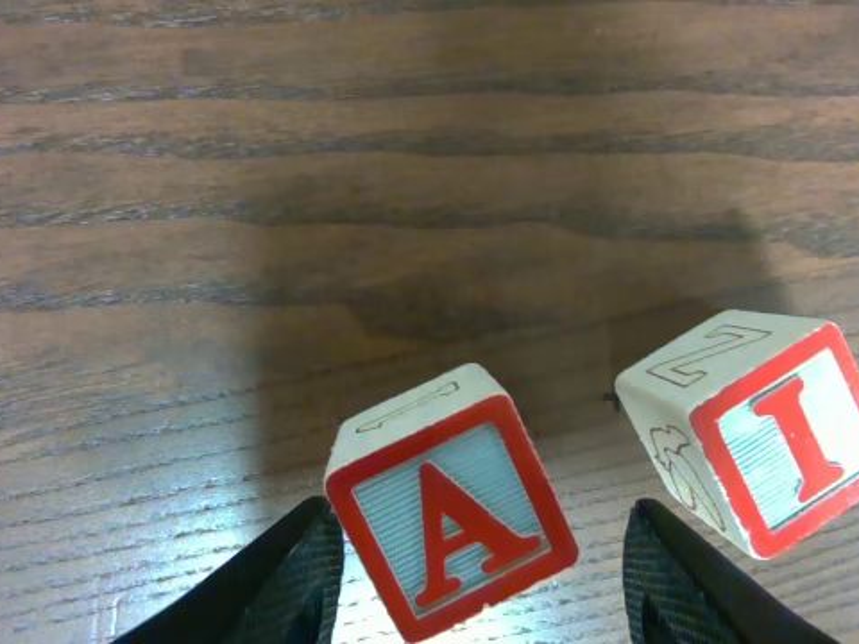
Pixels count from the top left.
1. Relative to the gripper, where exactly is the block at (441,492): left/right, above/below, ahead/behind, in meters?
left 0.005 metres / up 0.013 metres / back 0.005 metres
